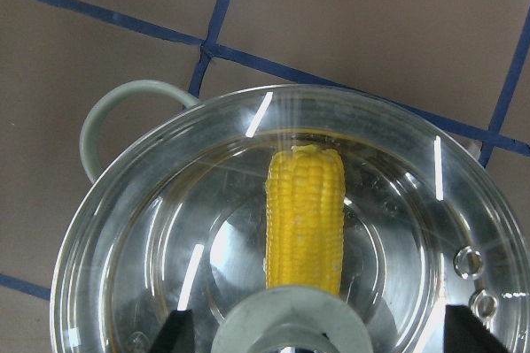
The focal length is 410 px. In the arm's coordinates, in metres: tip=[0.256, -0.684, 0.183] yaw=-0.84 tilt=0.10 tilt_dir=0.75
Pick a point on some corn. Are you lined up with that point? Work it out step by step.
Corn: at (306, 175)
Spot straight below the gripper: (314, 305)
Error right in the picture: about 0.001 m
Error up in the picture: about 0.052 m
Picture right, in the arm's axes = (cos(yaw), sin(yaw)) = (cos(-0.84), sin(-0.84)) = (0.667, -0.745)
Picture up, in the arm's axes = (-sin(yaw), cos(yaw)) = (0.745, 0.667)
Move = error right * picture right + error up * picture up = 0.001 * (0.667, -0.745) + 0.052 * (0.745, 0.667) = (0.039, 0.034) m
Target = tip + move = (0.256, -0.684) + (0.039, 0.034) = (0.295, -0.650) m
Distance to move = sqrt(0.039^2 + 0.034^2) = 0.052 m
Lined up (within 0.02 m)? 0.052 >= 0.02, so no
